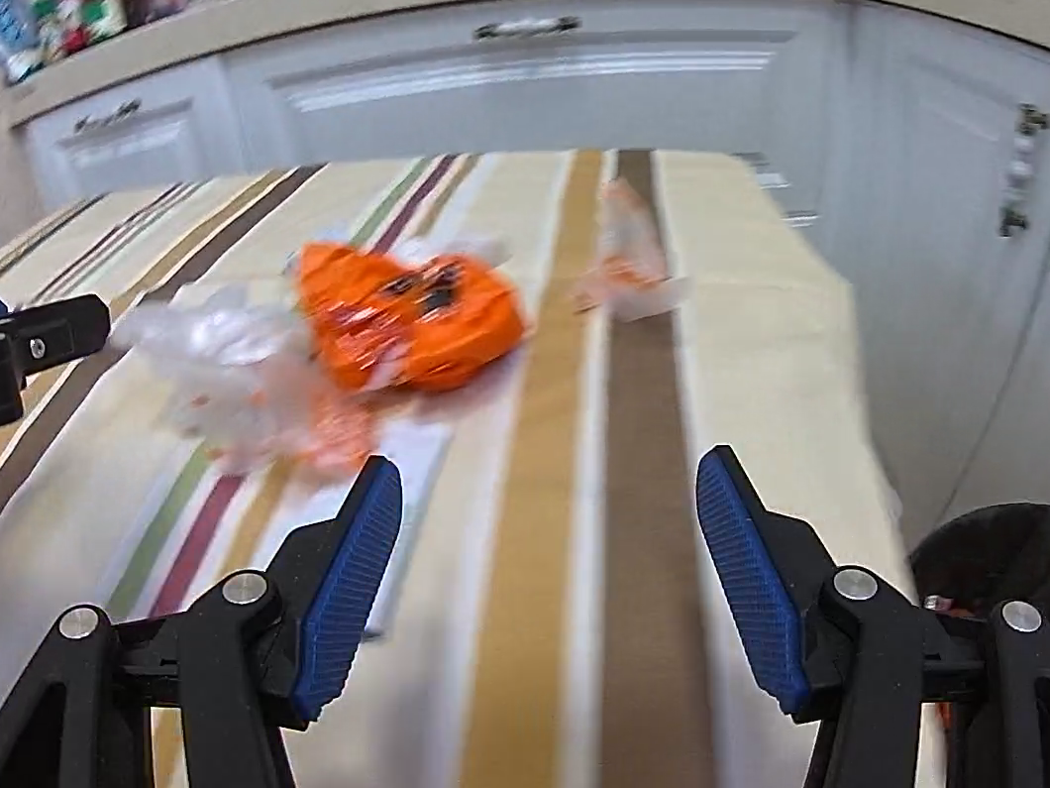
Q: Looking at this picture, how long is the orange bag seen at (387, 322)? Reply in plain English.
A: Best guess, 79 millimetres.
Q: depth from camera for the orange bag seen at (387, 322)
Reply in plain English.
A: That's 210 millimetres.
